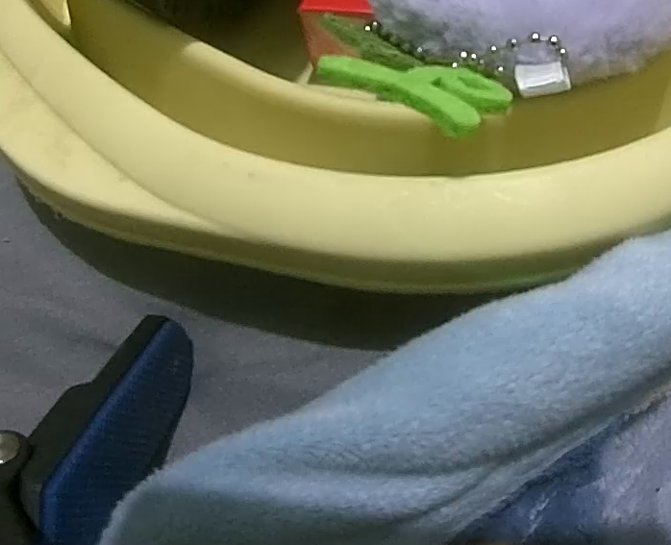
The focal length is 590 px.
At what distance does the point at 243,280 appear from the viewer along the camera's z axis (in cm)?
11.2

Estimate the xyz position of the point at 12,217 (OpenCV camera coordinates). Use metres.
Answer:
(-0.075, -0.009, 0.123)

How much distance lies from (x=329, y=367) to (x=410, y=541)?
0.03 m

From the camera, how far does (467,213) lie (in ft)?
0.24

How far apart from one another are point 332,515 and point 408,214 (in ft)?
0.13

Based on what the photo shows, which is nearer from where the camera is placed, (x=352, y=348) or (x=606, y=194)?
(x=606, y=194)

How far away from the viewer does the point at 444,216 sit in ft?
0.24

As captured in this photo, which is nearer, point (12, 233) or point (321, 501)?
point (321, 501)

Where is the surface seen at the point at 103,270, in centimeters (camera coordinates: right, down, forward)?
(-4.7, 0.1, 11.6)

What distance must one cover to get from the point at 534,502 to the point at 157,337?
0.07m

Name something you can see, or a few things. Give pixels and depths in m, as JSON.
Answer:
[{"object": "green charm", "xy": [449, 94], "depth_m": 0.076}, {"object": "pale yellow oval plastic basin", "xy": [349, 195], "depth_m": 0.076}]

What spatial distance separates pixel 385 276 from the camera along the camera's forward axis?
8.0 centimetres

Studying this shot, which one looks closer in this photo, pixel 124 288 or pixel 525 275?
pixel 525 275

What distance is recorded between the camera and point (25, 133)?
92 millimetres

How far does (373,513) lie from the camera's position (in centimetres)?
7.5

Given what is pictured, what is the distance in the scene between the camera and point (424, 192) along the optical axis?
75 millimetres

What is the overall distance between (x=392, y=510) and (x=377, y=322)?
1.47 inches

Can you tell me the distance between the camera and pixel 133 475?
88mm
